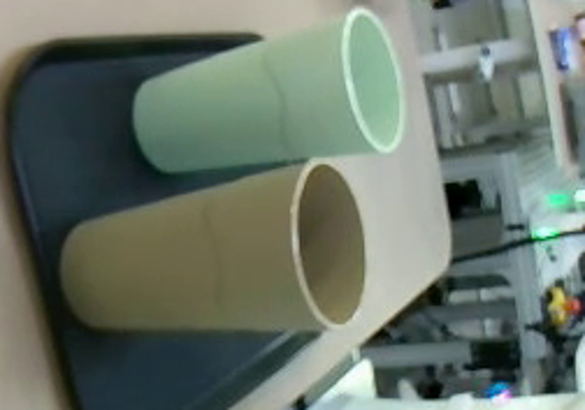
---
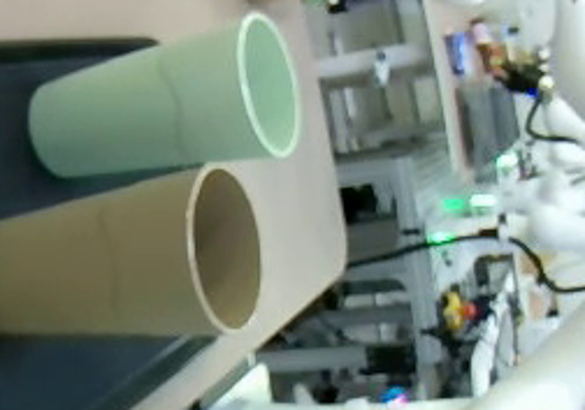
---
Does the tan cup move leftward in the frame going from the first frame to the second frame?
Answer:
yes
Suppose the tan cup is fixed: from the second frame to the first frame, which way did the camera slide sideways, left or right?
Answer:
left
